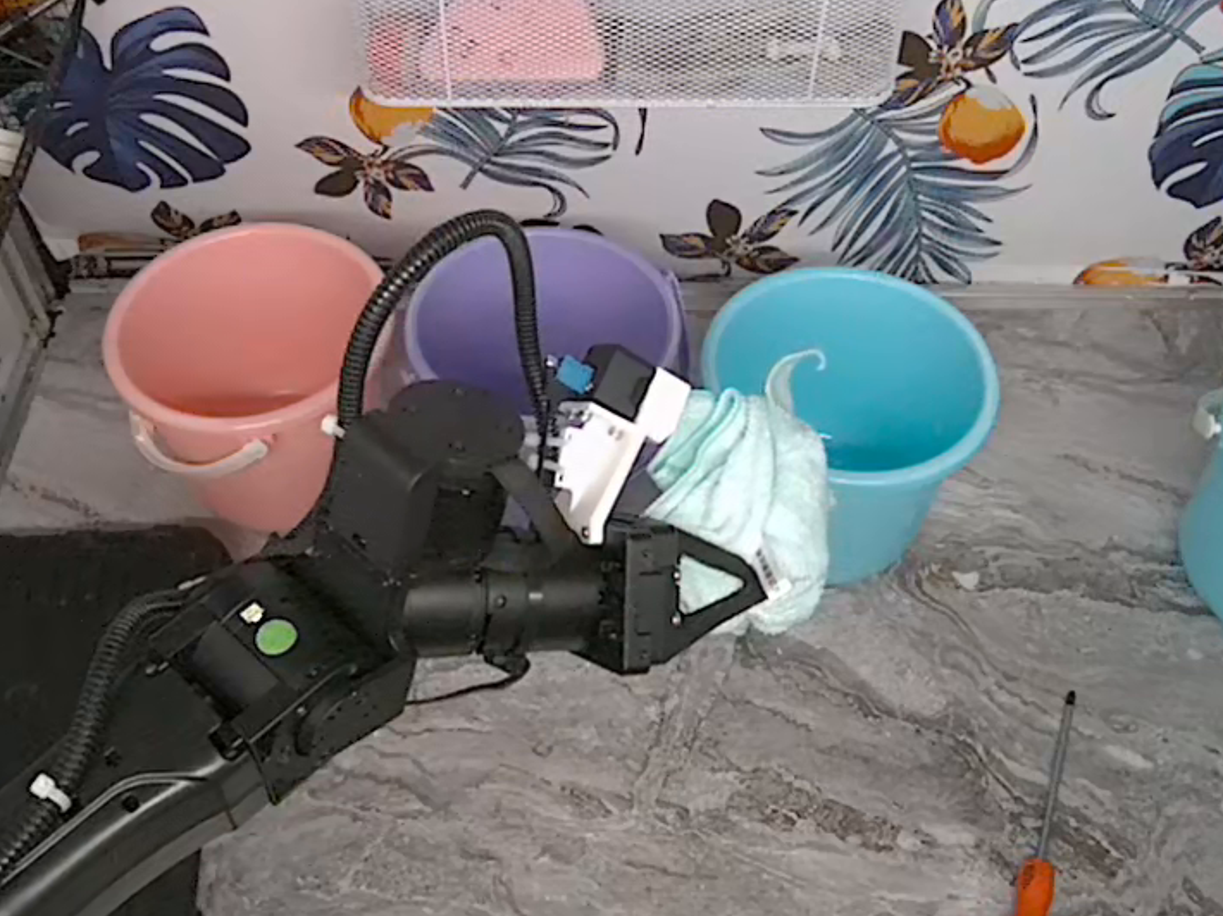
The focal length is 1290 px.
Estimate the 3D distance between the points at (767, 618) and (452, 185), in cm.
67.1
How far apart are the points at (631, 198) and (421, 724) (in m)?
0.523
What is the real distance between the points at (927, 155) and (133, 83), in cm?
69.4
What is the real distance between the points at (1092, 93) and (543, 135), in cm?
47.3
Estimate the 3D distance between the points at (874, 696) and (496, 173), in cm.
56.9
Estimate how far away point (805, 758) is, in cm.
94.5
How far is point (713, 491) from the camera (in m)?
0.620
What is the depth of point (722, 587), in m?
0.631
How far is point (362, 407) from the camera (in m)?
0.507
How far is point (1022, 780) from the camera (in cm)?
93.4
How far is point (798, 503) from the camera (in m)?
0.638
